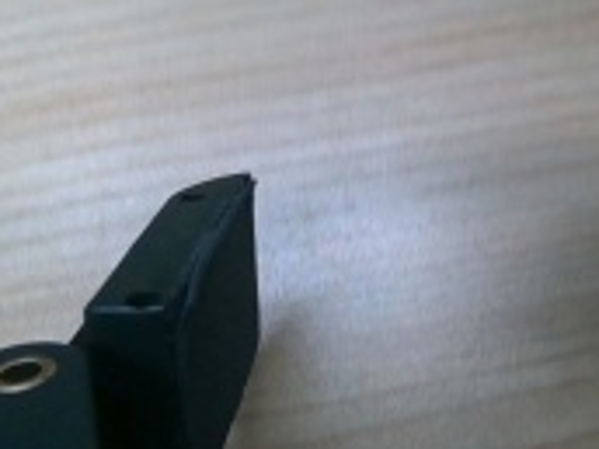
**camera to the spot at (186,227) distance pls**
0.083 m

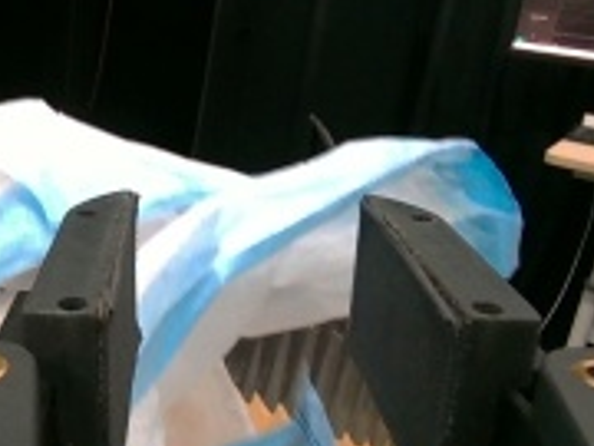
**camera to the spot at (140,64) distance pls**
1.489 m

